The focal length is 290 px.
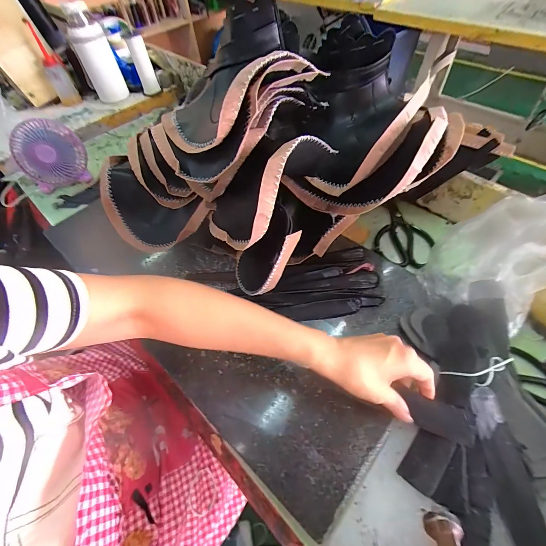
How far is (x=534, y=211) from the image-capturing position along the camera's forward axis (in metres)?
0.330

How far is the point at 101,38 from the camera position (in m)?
0.648

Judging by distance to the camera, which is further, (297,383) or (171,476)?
(171,476)

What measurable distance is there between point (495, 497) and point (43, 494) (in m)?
0.393

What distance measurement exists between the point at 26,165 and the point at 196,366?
576mm

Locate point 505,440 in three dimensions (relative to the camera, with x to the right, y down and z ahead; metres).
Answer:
(0.237, 0.170, 0.294)

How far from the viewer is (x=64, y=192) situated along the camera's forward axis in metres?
0.622

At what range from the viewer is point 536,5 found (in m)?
1.048

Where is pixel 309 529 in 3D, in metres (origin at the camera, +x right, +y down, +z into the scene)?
(0.035, 0.246, 0.277)

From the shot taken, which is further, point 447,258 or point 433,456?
point 447,258

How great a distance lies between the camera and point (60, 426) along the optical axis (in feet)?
0.755

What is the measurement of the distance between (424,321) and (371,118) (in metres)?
0.272

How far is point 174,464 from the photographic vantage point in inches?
15.70

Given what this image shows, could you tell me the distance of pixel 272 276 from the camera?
33.2cm

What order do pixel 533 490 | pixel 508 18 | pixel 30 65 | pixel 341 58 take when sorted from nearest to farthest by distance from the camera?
1. pixel 533 490
2. pixel 341 58
3. pixel 30 65
4. pixel 508 18

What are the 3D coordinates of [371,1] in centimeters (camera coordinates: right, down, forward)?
(44.8, -123.1, 130.6)

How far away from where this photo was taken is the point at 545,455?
28.4cm

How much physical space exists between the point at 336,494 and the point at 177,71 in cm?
96.1

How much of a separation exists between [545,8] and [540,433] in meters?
1.570

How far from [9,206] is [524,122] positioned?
195.0 centimetres

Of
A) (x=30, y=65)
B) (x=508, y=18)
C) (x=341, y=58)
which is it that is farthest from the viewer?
(x=508, y=18)

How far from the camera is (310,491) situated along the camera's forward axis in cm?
29.3

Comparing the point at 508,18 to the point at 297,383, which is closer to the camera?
the point at 297,383
